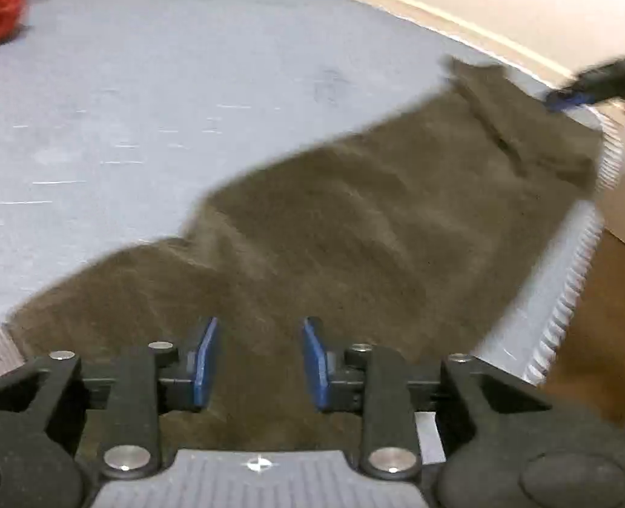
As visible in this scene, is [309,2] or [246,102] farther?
[309,2]

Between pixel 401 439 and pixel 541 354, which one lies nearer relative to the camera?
pixel 401 439

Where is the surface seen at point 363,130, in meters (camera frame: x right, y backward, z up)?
(0.068, -0.575, 0.161)

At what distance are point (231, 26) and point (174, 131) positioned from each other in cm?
48.8

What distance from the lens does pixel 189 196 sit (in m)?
0.438

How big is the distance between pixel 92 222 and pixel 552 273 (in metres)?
0.475

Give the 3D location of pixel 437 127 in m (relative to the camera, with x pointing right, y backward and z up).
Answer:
(0.183, -0.616, 0.180)

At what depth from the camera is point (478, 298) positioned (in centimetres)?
38.4

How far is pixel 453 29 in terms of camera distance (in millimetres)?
1051

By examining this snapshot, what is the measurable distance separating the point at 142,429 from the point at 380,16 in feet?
4.378

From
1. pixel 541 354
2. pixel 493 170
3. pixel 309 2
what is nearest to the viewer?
pixel 541 354

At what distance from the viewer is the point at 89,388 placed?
91 millimetres

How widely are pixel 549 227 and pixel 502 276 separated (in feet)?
0.478

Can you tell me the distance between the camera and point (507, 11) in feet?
4.213

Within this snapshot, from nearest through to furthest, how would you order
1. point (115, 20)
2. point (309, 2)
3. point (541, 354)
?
point (541, 354), point (115, 20), point (309, 2)

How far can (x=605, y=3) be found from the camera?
3.461ft

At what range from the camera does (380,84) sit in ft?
2.436

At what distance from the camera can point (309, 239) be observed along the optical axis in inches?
14.98

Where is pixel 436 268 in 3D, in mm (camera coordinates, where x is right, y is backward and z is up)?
(112, -395, -14)

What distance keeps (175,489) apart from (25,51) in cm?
91.2

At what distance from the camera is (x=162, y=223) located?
0.403 meters

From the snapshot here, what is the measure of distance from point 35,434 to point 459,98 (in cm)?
77.9

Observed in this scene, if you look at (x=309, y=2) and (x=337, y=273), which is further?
(x=309, y=2)
